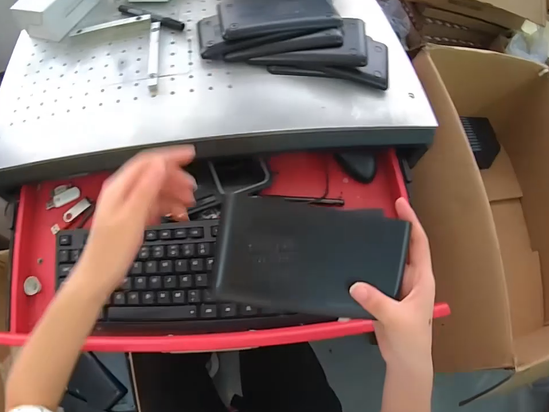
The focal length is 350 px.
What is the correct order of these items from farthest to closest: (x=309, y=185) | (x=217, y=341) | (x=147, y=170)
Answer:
(x=309, y=185) → (x=217, y=341) → (x=147, y=170)

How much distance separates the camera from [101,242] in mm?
241

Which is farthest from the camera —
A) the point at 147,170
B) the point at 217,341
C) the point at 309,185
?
the point at 309,185

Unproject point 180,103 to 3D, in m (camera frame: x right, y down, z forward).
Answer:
(-0.115, -0.130, 0.417)

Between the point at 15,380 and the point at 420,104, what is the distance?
590mm

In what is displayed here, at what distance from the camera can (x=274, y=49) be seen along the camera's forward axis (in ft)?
1.418

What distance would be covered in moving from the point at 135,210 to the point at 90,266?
0.059m

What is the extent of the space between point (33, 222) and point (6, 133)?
0.142 m

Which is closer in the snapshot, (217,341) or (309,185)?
(217,341)

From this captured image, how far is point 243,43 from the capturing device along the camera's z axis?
0.431 metres

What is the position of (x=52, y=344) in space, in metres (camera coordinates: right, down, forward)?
(-0.195, 0.127, 0.252)

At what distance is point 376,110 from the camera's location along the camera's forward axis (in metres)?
0.437

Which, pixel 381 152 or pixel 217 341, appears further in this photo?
pixel 381 152

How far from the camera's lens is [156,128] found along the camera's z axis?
398 mm

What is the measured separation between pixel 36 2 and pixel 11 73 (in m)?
0.130

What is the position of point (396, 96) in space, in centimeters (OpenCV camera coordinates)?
(17.4, -14.9, 45.2)

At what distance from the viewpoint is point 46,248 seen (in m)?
0.421

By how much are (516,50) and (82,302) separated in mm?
1411

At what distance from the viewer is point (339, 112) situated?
1.411 ft

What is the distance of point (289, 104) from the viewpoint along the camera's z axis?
431 millimetres

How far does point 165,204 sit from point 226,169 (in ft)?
0.577

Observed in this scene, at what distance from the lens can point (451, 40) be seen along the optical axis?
3.517ft
